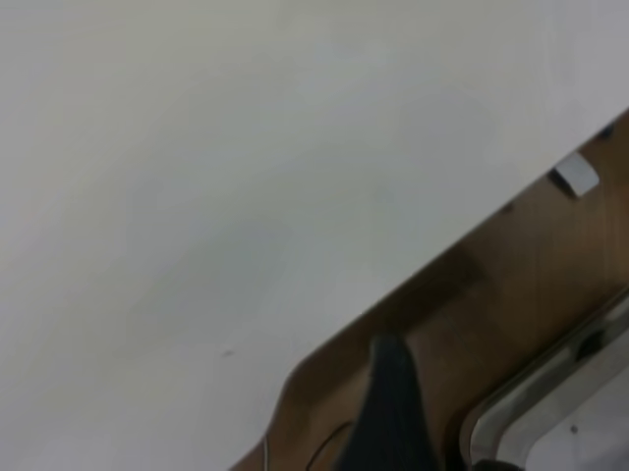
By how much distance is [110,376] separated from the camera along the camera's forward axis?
1.224ft

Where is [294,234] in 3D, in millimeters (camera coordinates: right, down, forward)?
(-18, -5, 397)

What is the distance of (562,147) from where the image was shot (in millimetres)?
402

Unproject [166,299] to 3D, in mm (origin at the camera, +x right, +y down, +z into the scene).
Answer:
(-99, 37, 387)

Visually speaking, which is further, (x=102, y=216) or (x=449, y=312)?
(x=449, y=312)

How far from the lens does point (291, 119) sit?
1.369 feet

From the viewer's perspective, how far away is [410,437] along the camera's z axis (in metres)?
0.089

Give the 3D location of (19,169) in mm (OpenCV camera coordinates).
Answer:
(-205, -50, 413)

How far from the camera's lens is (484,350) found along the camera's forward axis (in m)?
0.703

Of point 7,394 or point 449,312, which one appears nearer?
point 7,394

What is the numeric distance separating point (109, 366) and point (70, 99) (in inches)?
7.43

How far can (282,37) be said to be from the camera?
0.430 meters

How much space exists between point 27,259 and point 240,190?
14.5 cm

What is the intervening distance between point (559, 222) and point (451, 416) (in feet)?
0.887

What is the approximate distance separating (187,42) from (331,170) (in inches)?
5.48

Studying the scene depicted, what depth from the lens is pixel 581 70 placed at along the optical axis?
41.7 cm

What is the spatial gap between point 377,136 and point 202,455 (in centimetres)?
23.3

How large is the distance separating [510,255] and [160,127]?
1.553 ft

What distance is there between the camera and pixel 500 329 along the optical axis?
0.709m

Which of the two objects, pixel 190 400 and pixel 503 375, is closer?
pixel 190 400

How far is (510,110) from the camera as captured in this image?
41.3 cm
